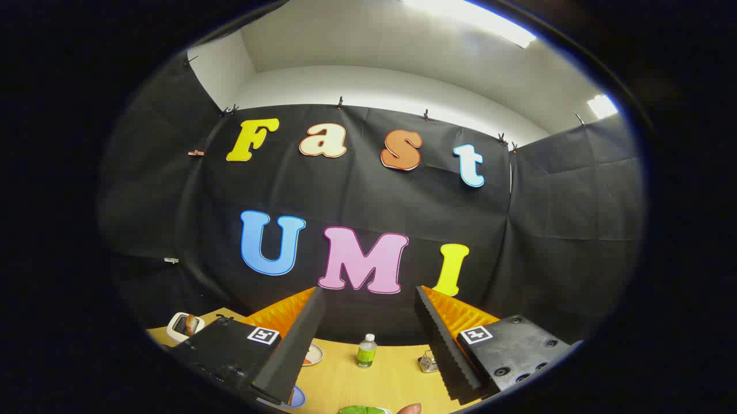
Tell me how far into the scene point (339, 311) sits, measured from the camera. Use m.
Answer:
0.714
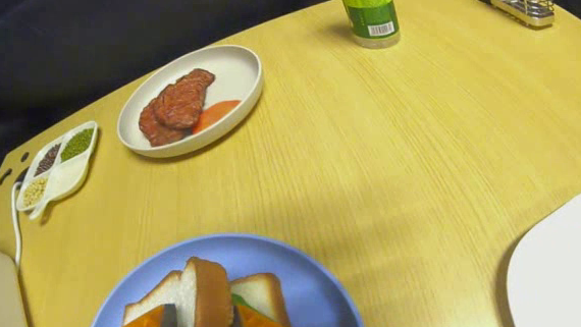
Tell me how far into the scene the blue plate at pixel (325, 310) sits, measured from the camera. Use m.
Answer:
0.192
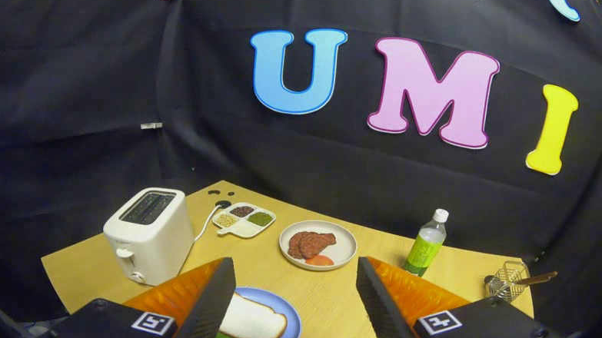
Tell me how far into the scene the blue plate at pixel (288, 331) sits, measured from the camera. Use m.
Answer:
0.355
